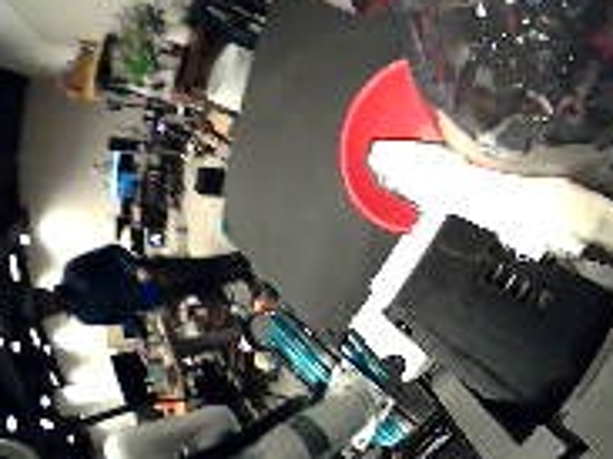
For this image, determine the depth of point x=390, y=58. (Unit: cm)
Around 31.0 cm.
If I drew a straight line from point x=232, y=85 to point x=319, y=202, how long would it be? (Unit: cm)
Around 86.3 cm.
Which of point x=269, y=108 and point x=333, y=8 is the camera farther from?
Point x=269, y=108.
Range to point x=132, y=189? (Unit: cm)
Around 491.8 cm.
